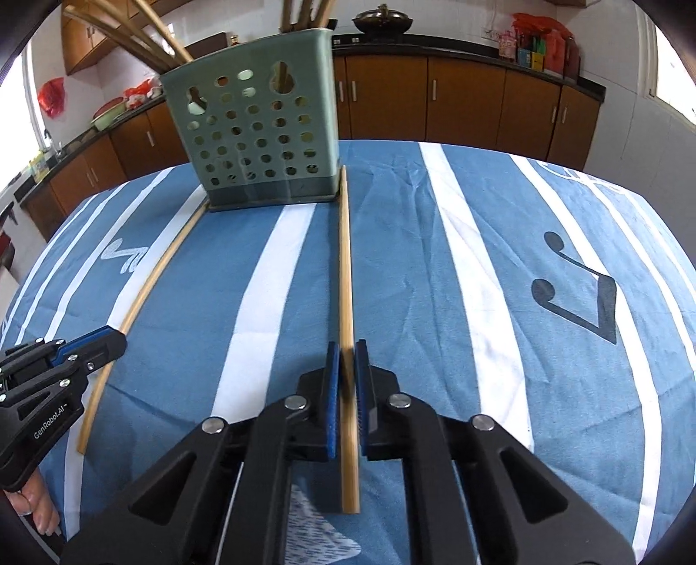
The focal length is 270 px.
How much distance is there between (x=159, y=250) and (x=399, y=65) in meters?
1.279

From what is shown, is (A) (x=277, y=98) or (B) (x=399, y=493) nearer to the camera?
(B) (x=399, y=493)

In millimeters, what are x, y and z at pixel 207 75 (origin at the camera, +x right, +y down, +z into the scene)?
(-101, -149, 130)

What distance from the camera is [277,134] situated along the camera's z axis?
17.8 centimetres

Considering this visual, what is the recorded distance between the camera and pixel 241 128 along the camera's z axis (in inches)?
6.75

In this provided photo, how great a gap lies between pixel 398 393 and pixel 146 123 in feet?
5.961

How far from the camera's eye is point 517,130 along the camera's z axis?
42.81 inches

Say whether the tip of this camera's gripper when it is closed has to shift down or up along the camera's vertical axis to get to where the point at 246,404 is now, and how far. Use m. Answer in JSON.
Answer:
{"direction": "down", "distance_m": 0.025}

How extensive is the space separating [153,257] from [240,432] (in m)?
0.208

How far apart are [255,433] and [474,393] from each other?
10.2cm

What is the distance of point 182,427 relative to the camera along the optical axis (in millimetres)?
108

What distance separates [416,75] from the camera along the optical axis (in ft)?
3.143

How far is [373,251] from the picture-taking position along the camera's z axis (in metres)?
0.181

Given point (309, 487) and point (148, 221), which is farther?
point (148, 221)

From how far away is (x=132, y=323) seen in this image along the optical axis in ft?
0.501

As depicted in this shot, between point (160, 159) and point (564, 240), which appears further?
point (160, 159)

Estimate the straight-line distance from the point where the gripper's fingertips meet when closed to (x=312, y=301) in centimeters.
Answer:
4.3

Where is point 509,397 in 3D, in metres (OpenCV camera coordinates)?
(0.082, 0.058, 0.109)

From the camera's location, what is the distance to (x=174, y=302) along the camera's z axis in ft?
0.537

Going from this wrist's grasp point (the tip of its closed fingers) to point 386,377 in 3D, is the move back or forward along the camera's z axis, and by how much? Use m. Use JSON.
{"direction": "back", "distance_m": 0.034}

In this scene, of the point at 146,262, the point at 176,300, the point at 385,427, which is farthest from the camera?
the point at 146,262

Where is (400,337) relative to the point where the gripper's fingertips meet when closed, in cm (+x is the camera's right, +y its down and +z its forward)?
(2.7, -0.7, 0.9)

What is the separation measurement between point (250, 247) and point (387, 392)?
15.3 cm

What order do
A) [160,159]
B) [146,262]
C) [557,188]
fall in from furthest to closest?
[160,159] > [557,188] > [146,262]

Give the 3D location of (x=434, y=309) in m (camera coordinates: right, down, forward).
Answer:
(0.050, 0.016, 0.148)

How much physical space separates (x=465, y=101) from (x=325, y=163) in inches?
51.42

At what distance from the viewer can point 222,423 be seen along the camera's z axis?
6.5 cm
